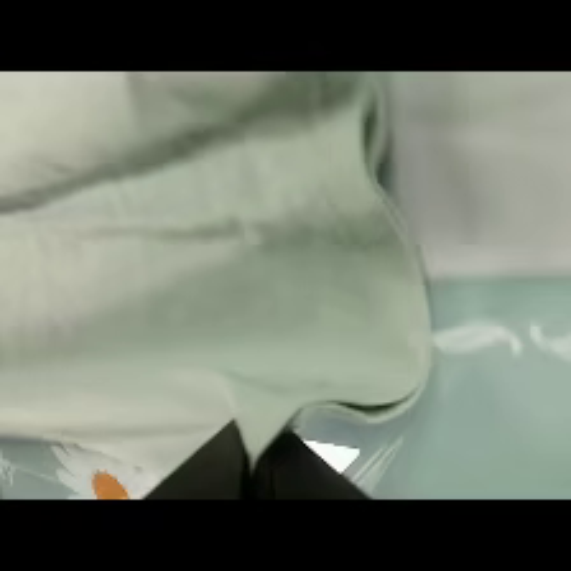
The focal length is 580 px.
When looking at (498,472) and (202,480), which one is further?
(498,472)

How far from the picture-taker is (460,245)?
17.7 centimetres

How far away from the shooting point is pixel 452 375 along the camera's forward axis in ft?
0.64

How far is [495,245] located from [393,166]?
0.04 m

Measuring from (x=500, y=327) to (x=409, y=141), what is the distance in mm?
63

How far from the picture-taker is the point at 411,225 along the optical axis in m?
0.18

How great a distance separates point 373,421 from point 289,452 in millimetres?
74

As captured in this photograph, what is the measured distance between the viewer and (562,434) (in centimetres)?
18.0

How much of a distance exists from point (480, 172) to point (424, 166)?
0.02m

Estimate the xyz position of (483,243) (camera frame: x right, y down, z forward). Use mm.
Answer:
(69, -22, 172)

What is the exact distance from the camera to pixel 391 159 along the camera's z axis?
0.18 metres

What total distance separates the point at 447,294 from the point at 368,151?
0.168 ft

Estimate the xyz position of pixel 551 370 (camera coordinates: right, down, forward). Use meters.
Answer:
(0.090, 0.016, 0.174)

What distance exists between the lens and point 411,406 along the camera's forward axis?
0.21 meters

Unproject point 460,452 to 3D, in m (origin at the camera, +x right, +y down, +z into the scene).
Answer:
(0.074, 0.047, 0.205)

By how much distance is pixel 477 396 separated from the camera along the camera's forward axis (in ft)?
0.63

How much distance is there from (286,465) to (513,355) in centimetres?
8.1

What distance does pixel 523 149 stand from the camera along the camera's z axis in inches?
6.11

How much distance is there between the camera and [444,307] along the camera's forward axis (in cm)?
18.7
